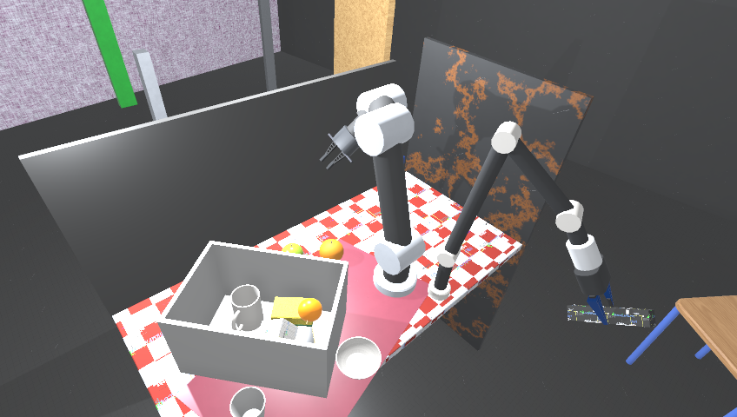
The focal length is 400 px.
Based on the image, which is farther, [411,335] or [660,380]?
[660,380]

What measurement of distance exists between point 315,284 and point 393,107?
524 mm

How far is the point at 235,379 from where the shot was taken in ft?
3.241

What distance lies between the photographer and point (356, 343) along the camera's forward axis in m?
1.080

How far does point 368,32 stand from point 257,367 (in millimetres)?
2354

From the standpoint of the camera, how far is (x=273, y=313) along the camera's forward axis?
3.471 feet

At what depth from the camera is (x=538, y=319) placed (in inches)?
81.94

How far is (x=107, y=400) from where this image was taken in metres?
1.624

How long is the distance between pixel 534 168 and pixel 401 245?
427 millimetres

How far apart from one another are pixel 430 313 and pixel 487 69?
2.638 ft

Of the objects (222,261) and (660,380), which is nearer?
(222,261)

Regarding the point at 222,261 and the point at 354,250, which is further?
the point at 354,250

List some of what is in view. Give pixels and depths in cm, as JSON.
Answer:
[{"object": "box", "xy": [614, 315], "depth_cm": 97.3}, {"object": "bowl", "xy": [358, 358], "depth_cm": 106.6}, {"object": "mug", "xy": [248, 314], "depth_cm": 106.0}]

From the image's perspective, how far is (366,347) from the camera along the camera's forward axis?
107.7cm

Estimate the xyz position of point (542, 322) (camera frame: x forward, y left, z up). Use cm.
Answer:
(206.6, -91.0, -59.7)

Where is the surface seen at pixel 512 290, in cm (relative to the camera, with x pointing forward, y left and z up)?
(222.0, -80.7, -46.1)

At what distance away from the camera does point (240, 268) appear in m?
1.108

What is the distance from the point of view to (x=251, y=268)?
1.099 meters
